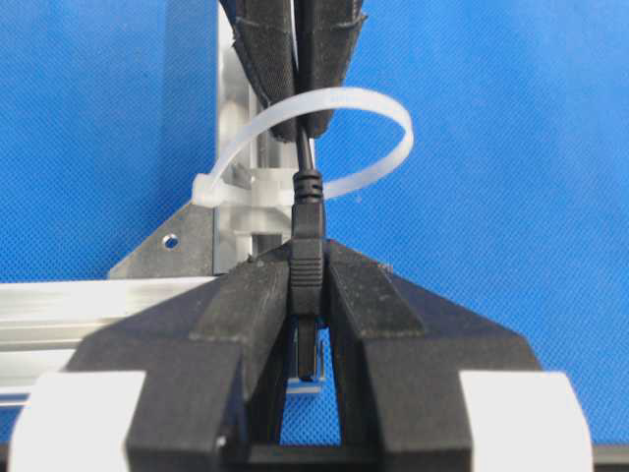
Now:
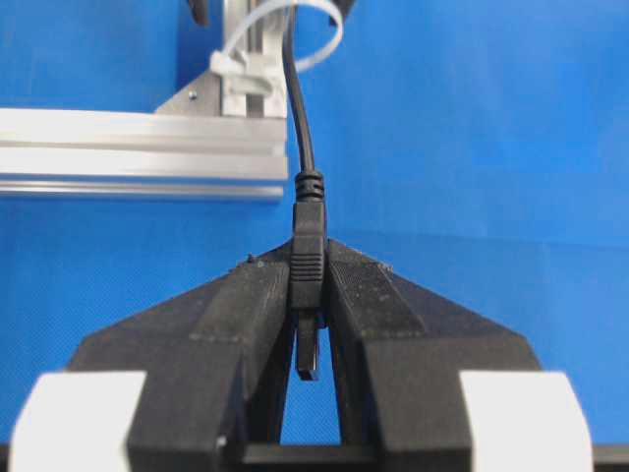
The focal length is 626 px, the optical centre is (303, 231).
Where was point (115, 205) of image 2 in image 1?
hidden
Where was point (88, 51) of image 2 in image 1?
[28, 170]
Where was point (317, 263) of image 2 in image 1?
moved
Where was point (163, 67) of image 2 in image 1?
[137, 186]
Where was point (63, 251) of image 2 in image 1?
out of view
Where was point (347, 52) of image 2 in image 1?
hidden
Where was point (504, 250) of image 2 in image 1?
out of view
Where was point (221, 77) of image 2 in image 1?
[214, 208]
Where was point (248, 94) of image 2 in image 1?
[257, 234]
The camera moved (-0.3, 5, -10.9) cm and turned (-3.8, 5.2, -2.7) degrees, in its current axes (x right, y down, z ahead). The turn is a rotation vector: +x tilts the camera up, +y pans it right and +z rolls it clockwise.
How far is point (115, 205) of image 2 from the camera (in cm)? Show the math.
Match in image 1: hidden, so can't triangulate
Estimated depth ≈ 28.2 cm
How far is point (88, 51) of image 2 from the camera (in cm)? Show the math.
Match in image 1: (28, 170)
Lens distortion: small
With the camera's turn undone = (28, 170) rotated by (3.8, -5.2, 2.7) degrees = (-41, 109)
Disparity in x = -41 - 88 = -129 px
Pixels from centre = -41 - 303 = -344 px
Depth = (focal length × move right - pixels from centre × move ahead) / disparity = (626 × (-0.3) - (-344) × (-10.9)) / (-129) = (-187.8 - 3749.6) / (-129) = -3937.4 / (-129) = 30.5 cm
